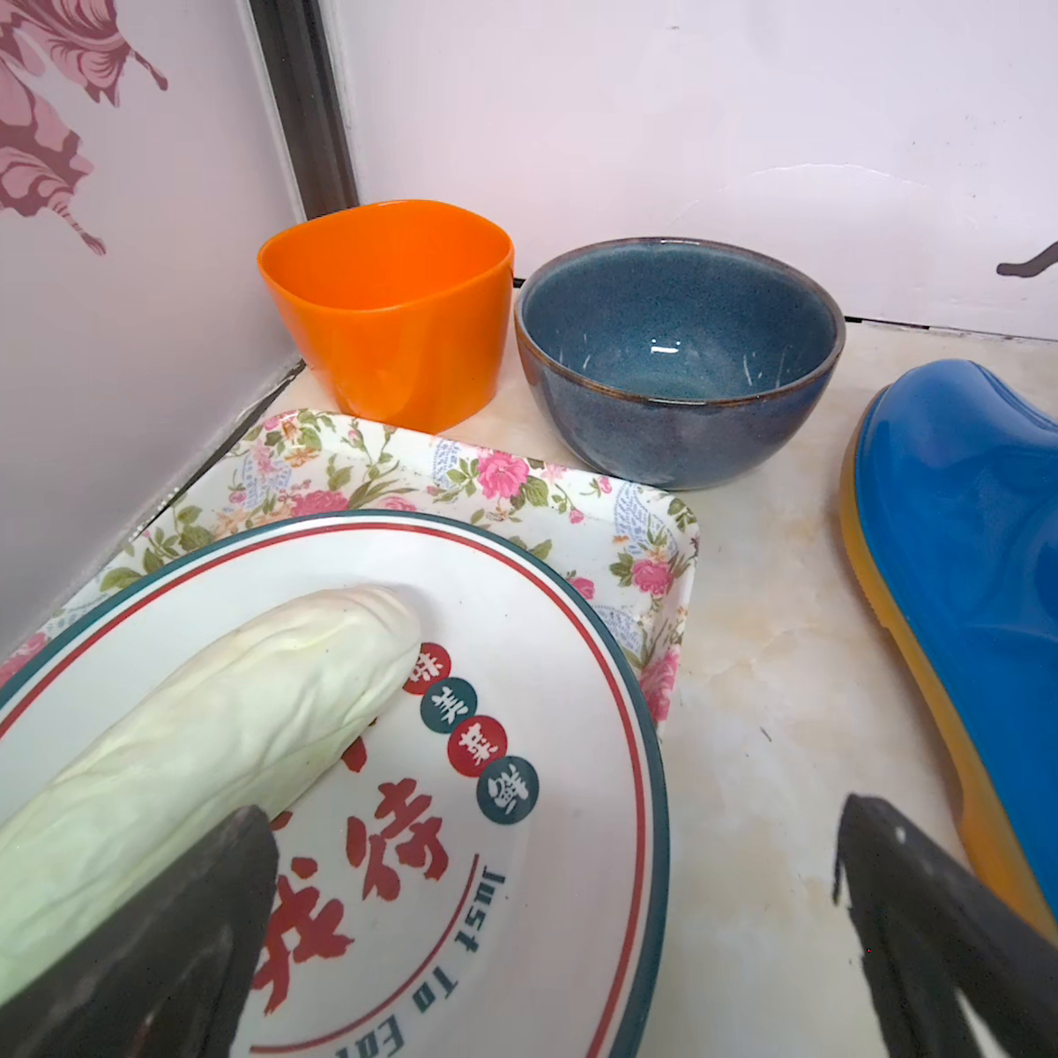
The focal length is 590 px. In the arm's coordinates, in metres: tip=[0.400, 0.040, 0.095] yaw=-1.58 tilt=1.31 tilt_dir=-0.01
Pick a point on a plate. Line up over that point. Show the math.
Plate: pixel (467, 916)
Going straight down, the gripper lands at: (547, 957)
Offset right in the image: about -0.020 m
Offset up in the image: about 0.009 m
Image right, in the arm's axes = (cos(yaw), sin(yaw)) = (cos(-1.58), sin(-1.58)) = (-0.009, -1.000)
Image up, in the arm's axes = (-sin(yaw), cos(yaw)) = (1.000, -0.009)
Move = offset right * image right + offset up * image up = -0.020 * (-0.009, -1.000) + 0.009 * (1.000, -0.009) = (0.009, 0.020) m
Target = tip + move = (0.400, 0.040) + (0.009, 0.020) = (0.409, 0.060) m
Distance to move = sqrt(0.009^2 + 0.020^2) = 0.022 m
Lined up before the move (within 0.02 m)? 0.022 >= 0.02, so no
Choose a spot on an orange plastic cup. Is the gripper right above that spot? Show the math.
Orange plastic cup: pixel (391, 277)
Going straight down, the gripper lands at: (547, 957)
Offset right in the image: about -0.084 m
Offset up in the image: about 0.280 m
Image right, in the arm's axes = (cos(yaw), sin(yaw)) = (cos(-1.58), sin(-1.58)) = (-0.009, -1.000)
Image up, in the arm's axes = (-sin(yaw), cos(yaw)) = (1.000, -0.009)
Move = offset right * image right + offset up * image up = -0.084 * (-0.009, -1.000) + 0.280 * (1.000, -0.009) = (0.281, 0.081) m
Target = tip + move = (0.400, 0.040) + (0.281, 0.081) = (0.681, 0.121) m
Distance to move = sqrt(0.281^2 + 0.081^2) = 0.292 m
Lined up (within 0.02 m)? 0.292 >= 0.02, so no
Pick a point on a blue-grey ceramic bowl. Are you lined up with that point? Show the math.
Blue-grey ceramic bowl: pixel (679, 339)
Going straight down, the gripper lands at: (547, 957)
Offset right in the image: about 0.069 m
Offset up in the image: about 0.243 m
Image right, in the arm's axes = (cos(yaw), sin(yaw)) = (cos(-1.58), sin(-1.58)) = (-0.009, -1.000)
Image up, in the arm's axes = (-sin(yaw), cos(yaw)) = (1.000, -0.009)
Move = offset right * image right + offset up * image up = 0.069 * (-0.009, -1.000) + 0.243 * (1.000, -0.009) = (0.242, -0.071) m
Target = tip + move = (0.400, 0.040) + (0.242, -0.071) = (0.642, -0.031) m
Distance to move = sqrt(0.242^2 + (-0.071)^2) = 0.252 m
Lined up (within 0.02 m)? 0.252 >= 0.02, so no
